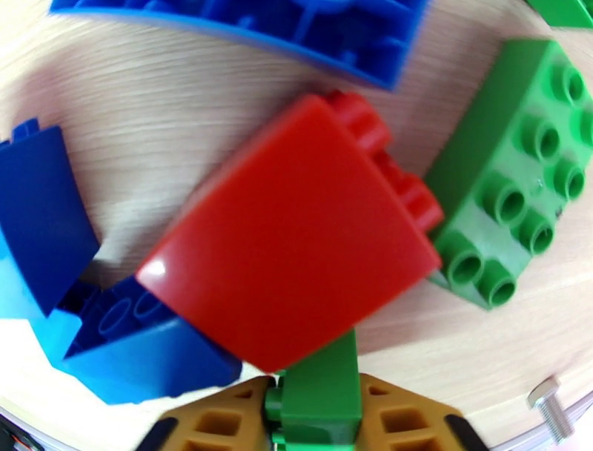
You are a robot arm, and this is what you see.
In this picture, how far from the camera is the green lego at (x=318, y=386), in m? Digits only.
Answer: 0.068
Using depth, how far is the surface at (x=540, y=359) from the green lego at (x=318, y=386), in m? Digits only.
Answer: 0.140
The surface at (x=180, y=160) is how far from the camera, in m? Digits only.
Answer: 0.066
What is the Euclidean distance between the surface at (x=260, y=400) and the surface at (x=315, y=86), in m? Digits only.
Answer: 0.076
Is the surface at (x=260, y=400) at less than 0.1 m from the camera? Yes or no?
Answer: Yes
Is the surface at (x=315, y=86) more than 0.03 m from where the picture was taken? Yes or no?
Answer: Yes
